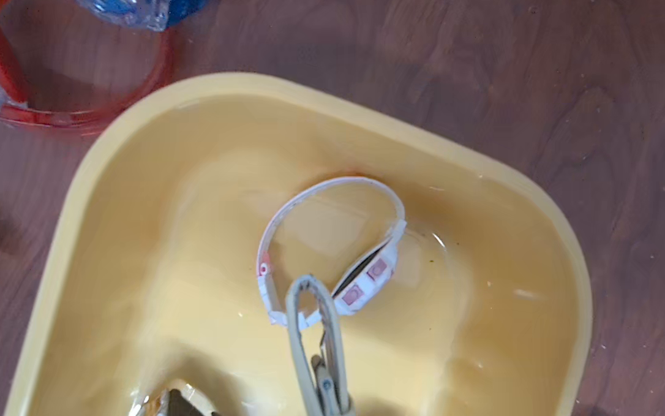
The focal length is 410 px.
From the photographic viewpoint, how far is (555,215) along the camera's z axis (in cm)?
13.1

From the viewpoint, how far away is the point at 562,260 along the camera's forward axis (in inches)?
5.50

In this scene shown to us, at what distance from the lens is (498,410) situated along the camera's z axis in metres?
0.16

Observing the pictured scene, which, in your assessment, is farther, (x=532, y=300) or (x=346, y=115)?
(x=532, y=300)

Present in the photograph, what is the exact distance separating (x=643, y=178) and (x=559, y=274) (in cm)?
11.7

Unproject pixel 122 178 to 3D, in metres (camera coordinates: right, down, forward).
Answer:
(-0.064, -0.008, 0.129)

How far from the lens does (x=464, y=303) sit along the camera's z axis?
194 mm

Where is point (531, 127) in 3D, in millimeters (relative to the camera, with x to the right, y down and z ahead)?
(99, -36, 207)

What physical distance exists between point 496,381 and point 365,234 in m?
0.08

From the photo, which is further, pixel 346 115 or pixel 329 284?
pixel 329 284

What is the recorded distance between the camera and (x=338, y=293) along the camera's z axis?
173 mm

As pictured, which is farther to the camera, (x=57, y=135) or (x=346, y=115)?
(x=57, y=135)

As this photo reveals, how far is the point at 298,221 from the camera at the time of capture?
0.18 meters

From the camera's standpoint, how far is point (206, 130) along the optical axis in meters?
0.14

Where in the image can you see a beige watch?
(316,332)

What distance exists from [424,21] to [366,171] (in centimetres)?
8.0

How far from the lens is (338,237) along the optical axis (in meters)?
0.18
